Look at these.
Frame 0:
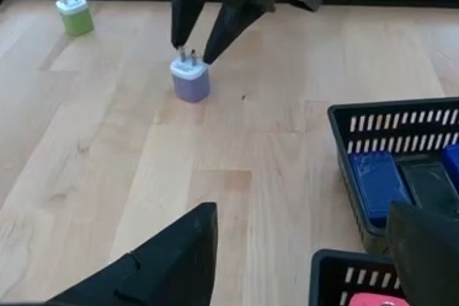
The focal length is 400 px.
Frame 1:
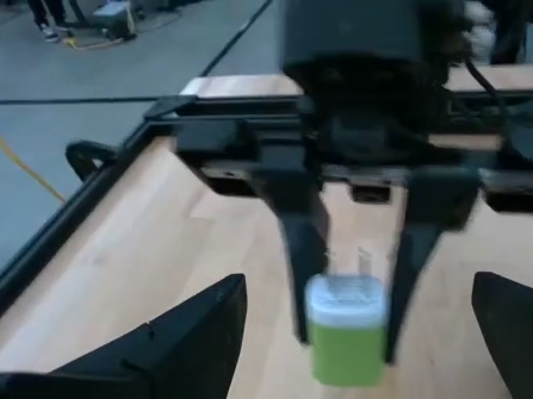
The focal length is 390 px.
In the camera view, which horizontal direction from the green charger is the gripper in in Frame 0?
Right.
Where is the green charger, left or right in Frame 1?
Right.
